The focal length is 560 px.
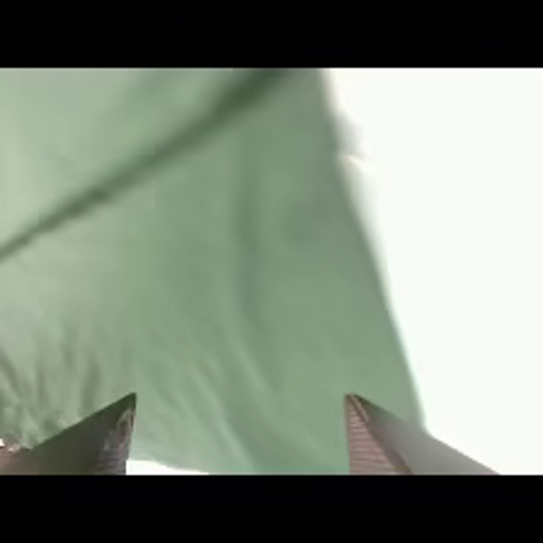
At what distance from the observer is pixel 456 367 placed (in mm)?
225

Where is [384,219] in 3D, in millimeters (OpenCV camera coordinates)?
(59, -33, 222)

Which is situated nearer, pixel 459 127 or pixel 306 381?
pixel 459 127

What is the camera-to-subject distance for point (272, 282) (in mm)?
280

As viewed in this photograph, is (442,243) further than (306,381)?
No

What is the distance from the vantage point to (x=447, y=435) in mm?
242

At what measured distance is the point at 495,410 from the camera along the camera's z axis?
22.2 centimetres

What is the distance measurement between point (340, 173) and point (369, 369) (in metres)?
0.091

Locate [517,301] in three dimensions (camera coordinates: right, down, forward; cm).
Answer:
(10.0, 0.0, 19.7)

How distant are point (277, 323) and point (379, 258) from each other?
0.249ft

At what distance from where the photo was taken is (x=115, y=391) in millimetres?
398

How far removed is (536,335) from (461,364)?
0.033m

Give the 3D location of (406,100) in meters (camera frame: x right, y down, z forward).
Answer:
(0.061, -0.072, 0.199)

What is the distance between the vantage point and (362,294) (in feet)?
0.799

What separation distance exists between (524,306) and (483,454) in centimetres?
7.4

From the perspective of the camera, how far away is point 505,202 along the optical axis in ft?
0.612

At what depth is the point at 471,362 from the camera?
0.720 feet

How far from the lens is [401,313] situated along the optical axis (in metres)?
0.234

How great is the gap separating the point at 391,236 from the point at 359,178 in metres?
0.027

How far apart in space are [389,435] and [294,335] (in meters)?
0.130
